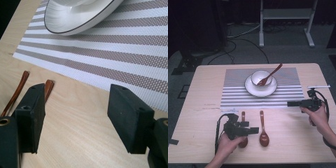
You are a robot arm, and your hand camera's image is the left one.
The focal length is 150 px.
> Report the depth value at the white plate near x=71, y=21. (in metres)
0.259 metres
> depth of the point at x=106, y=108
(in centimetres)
17.1 centimetres
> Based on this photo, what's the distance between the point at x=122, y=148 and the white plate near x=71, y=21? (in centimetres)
20.9 centimetres
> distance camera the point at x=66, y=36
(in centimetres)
26.9 centimetres
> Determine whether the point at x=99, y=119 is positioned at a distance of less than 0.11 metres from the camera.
No
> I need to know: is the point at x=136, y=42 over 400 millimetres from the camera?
No
